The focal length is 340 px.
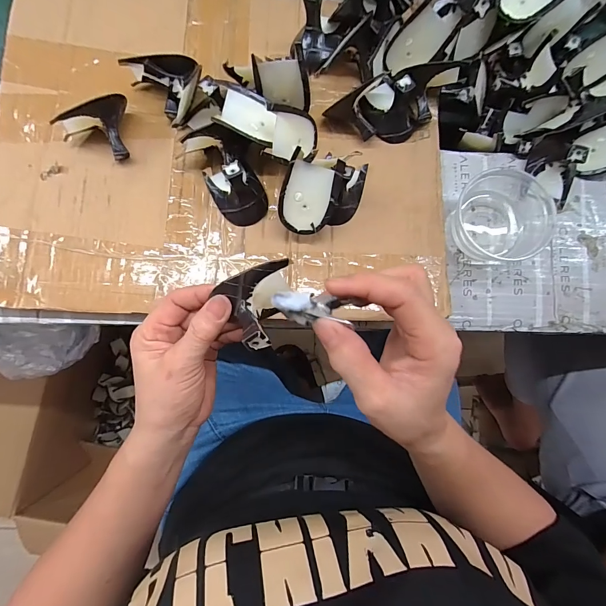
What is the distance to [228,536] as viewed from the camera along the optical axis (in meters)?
0.223

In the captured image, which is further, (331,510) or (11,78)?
(11,78)

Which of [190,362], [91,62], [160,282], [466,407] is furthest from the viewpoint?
[466,407]

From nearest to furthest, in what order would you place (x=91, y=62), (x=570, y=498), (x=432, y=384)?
(x=432, y=384), (x=91, y=62), (x=570, y=498)

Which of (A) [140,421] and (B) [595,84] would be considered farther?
(B) [595,84]

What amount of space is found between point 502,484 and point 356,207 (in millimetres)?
279

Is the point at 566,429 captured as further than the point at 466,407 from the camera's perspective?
No

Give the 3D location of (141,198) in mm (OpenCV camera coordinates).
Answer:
(-163, -105, 341)

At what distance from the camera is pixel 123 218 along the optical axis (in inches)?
13.26

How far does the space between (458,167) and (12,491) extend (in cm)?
115.1

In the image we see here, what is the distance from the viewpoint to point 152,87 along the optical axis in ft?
1.172

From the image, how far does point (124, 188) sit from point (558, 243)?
0.463 m

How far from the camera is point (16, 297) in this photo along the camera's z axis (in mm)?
319

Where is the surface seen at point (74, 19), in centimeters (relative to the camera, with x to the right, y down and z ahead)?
(-25.0, -30.9, 36.9)

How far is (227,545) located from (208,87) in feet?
1.223

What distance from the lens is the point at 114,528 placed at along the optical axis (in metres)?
0.255

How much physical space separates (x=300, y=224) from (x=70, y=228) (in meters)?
0.227

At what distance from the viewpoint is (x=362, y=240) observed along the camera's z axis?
0.347 m

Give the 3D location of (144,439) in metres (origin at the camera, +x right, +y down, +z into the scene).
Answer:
(-0.117, 0.101, 0.250)

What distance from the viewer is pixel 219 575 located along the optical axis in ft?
0.653

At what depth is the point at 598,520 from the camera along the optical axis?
1.541 ft

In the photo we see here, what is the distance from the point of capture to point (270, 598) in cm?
18.9

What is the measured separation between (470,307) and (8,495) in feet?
3.594
